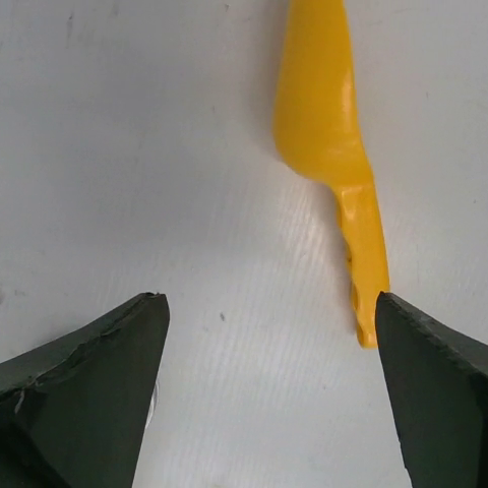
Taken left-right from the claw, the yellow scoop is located 0.9 in to the right.
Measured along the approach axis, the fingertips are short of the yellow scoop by 4.1 in.
